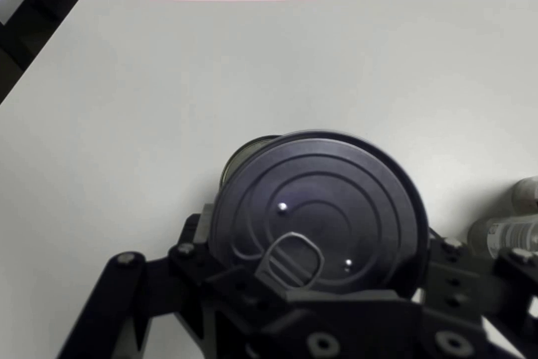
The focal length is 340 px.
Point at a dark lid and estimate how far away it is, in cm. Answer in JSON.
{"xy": [320, 197], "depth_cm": 13.7}
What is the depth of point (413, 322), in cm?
8.3
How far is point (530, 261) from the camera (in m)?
0.11
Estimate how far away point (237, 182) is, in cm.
14.0
